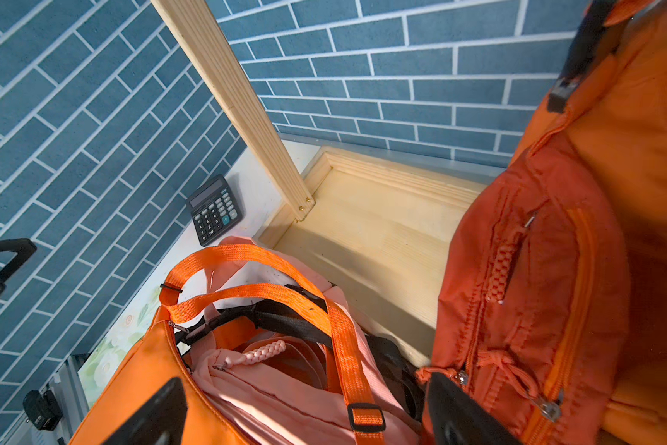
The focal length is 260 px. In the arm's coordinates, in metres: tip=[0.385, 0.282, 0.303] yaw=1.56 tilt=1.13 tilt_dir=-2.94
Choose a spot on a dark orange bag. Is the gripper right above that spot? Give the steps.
Dark orange bag: pixel (543, 285)
Where the gripper would land: (382, 416)
Gap right in the picture ≈ 0.151 m
Gap up in the picture ≈ 0.088 m
Picture right, in the arm's axes = (cos(yaw), sin(yaw)) = (cos(1.56), sin(1.56)) = (0.011, 1.000)
Picture up, in the arm's axes = (-sin(yaw), cos(yaw)) = (-1.000, 0.011)
Move = gap right × picture right + gap up × picture up = 0.151 × (0.011, 1.000) + 0.088 × (-1.000, 0.011) = (-0.086, 0.152) m
Goal = tip + move = (0.385, 0.282) + (-0.086, 0.152) = (0.299, 0.434) m
Distance to move = √((-0.086)² + 0.152²) = 0.175 m
Lined up (within 0.02 m)? 0.175 ≥ 0.02, so no
